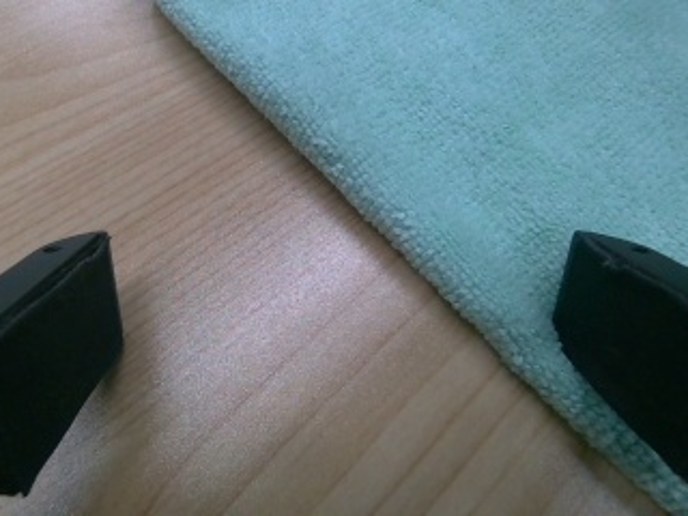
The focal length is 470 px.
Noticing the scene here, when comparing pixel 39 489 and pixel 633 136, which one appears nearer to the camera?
pixel 39 489

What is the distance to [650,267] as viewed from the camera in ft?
0.25

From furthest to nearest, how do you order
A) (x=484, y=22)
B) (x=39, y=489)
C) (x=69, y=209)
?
(x=484, y=22) → (x=69, y=209) → (x=39, y=489)

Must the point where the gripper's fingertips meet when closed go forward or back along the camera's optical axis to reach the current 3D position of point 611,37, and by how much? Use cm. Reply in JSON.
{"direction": "forward", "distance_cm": 2.2}

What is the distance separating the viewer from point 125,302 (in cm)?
9.7

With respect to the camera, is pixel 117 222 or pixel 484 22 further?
pixel 484 22

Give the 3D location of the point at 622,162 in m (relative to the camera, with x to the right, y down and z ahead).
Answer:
(0.064, -0.022, 0.112)

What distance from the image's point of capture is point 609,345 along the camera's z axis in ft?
0.26

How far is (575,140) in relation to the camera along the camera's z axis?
11.3 cm

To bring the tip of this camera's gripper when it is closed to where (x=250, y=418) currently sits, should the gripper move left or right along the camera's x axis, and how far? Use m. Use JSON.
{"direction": "left", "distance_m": 0.020}

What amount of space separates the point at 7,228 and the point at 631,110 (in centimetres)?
15.2

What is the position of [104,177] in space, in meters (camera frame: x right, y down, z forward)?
(-0.058, -0.019, 0.108)

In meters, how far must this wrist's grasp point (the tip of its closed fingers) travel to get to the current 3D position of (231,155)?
0.04

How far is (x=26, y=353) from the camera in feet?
0.20

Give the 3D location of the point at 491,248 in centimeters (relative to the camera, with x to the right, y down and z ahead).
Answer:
(3.0, -0.2, 9.8)

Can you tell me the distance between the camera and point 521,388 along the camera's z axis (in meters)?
0.10

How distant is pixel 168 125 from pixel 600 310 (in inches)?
4.04

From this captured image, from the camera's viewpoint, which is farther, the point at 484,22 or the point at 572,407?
the point at 484,22

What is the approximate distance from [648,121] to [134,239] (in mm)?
126

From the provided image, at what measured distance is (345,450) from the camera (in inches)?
3.55

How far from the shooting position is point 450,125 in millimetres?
110

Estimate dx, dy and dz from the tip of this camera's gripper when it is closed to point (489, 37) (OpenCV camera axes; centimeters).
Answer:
(3.7, -6.1, 1.5)

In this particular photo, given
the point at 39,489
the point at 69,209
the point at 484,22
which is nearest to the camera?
the point at 39,489

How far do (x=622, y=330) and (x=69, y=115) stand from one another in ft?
0.42

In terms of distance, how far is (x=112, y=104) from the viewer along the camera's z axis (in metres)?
0.12

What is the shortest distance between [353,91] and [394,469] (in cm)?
8.2

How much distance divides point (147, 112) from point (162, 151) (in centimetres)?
1.3
